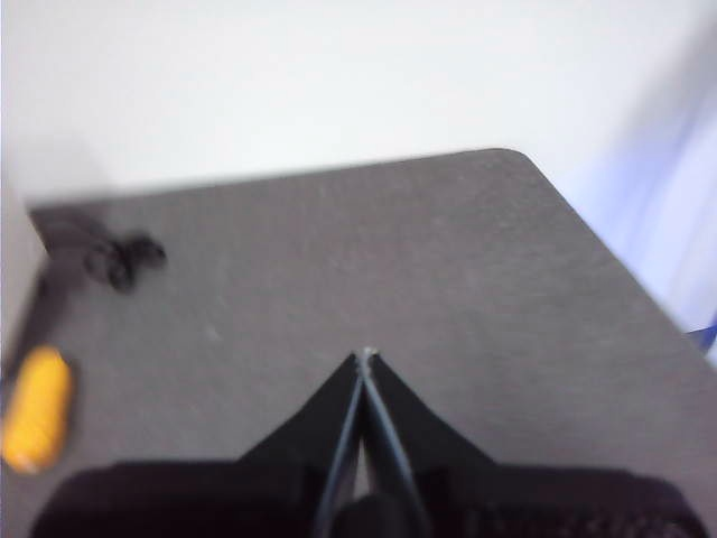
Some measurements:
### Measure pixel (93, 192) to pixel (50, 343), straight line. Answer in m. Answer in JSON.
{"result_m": 0.341}

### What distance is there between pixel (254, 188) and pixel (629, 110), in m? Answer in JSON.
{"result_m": 0.692}

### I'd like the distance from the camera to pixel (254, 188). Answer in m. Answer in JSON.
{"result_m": 0.859}

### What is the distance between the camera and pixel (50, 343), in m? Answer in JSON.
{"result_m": 0.595}

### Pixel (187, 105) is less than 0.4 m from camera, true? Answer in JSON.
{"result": false}

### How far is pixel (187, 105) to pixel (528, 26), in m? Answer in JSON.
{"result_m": 0.550}

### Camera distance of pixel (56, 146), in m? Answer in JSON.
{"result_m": 0.785}

